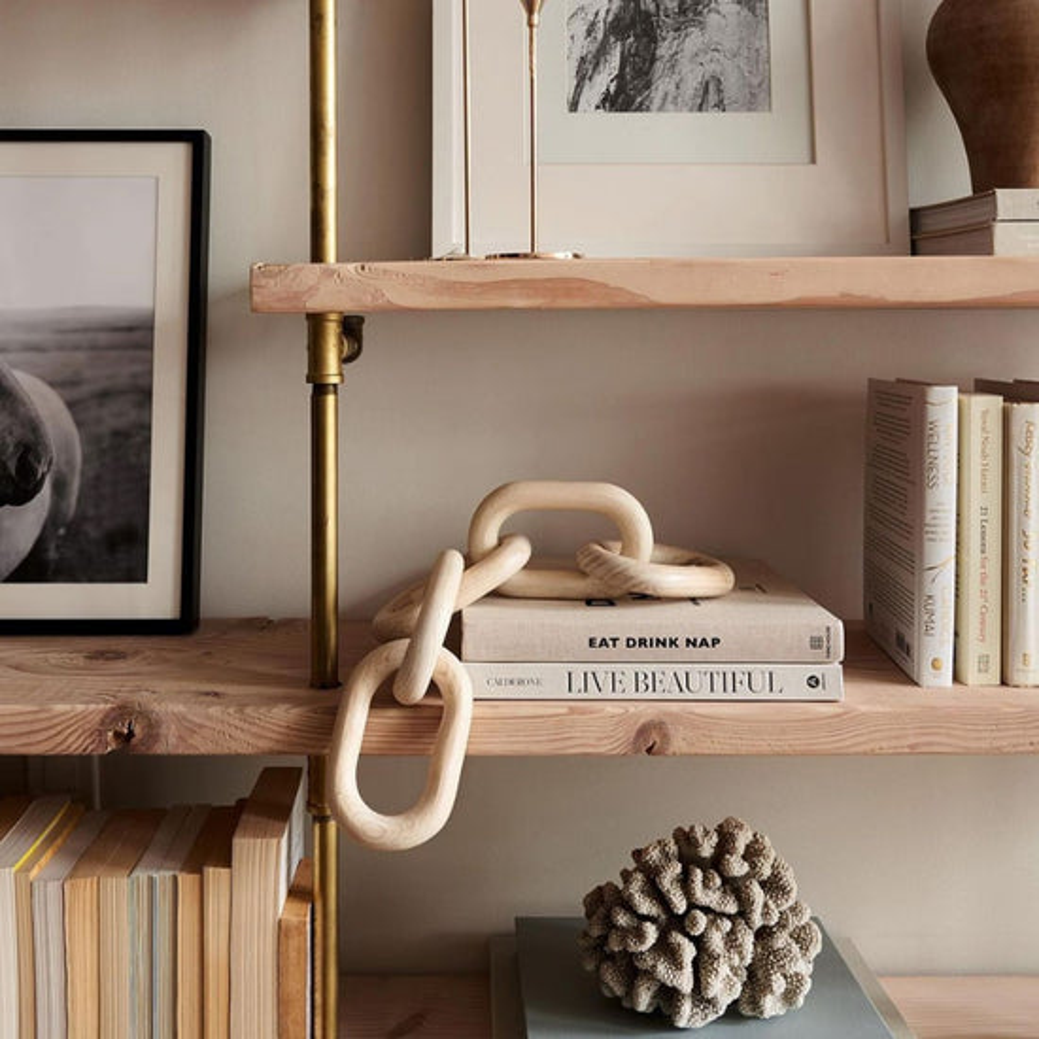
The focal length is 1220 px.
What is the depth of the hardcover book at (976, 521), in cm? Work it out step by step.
Endpoints: (980, 392), (978, 687)
Real size ≈ 20.1 cm
Apparent size = √((980 − 978)² + (687 − 392)²) = 295 px
Depth = focal length × real size ÷ apparent size = 1220 × 20.1 ÷ 295 = 83.1 cm
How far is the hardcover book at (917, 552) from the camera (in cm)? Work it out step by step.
Endpoints: (915, 383), (911, 681)
Real size ≈ 20.4 cm
Apparent size = √((915 − 911)² + (681 − 383)²) = 298 px
Depth = focal length × real size ÷ apparent size = 1220 × 20.4 ÷ 298 = 83.5 cm
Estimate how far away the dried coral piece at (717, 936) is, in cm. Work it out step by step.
Endpoints: (582, 931), (822, 933)
Real size ≈ 17.7 cm
Apparent size = √((822 − 582)² + (933 − 931)²) = 240 px
Depth = focal length × real size ÷ apparent size = 1220 × 17.7 ÷ 240 = 90.0 cm
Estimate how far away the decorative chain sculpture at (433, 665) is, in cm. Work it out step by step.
Endpoints: (325, 783), (647, 512)
Real size ≈ 28.8 cm
Apparent size = √((647 − 325)² + (783 − 512)²) = 421 px
Depth = focal length × real size ÷ apparent size = 1220 × 28.8 ÷ 421 = 83.5 cm
